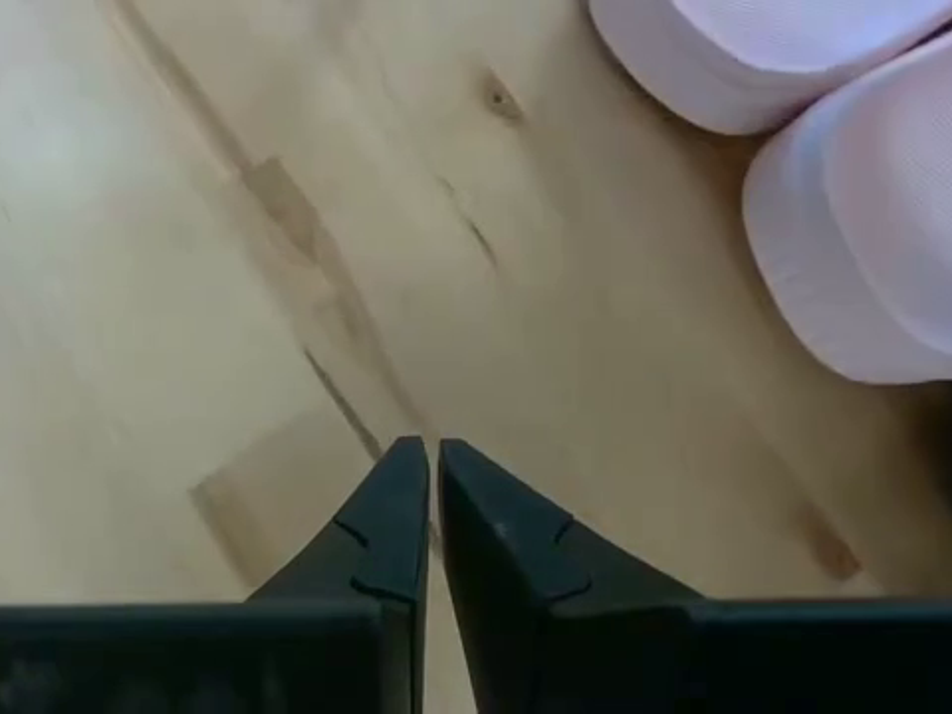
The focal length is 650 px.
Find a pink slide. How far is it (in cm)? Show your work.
Position in the image: (885, 185)
Opposite edges: (883, 68), (883, 381)
Span in the image = 381 − 68 = 313 px
True span ≈ 7.5 cm
Depth = focal length × true span / span in the image = 650 × 7.5 / 313 = 15.6 cm
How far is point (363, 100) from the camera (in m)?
0.180
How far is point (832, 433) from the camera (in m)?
0.168
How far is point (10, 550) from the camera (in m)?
0.157
